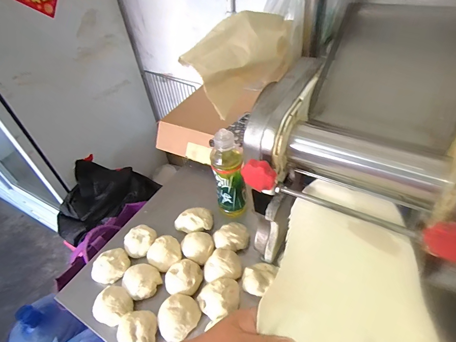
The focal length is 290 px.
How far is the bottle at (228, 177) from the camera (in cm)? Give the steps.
Edges: (223, 128), (231, 216)
True span: about 19.2 cm
Span in pixels = sqrt((231 - 223)^2 + (216 - 128)^2) = 88 px
Distance from the camera = focal length * true span / span in pixels = 290 * 19.2 / 88 = 63.3 cm
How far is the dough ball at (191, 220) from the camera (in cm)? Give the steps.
Edges: (174, 223), (213, 217)
True span: about 9.3 cm
Span in pixels = sqrt((213 - 174)^2 + (223 - 217)^2) = 39 px
Distance from the camera = focal length * true span / span in pixels = 290 * 9.3 / 39 = 69.2 cm
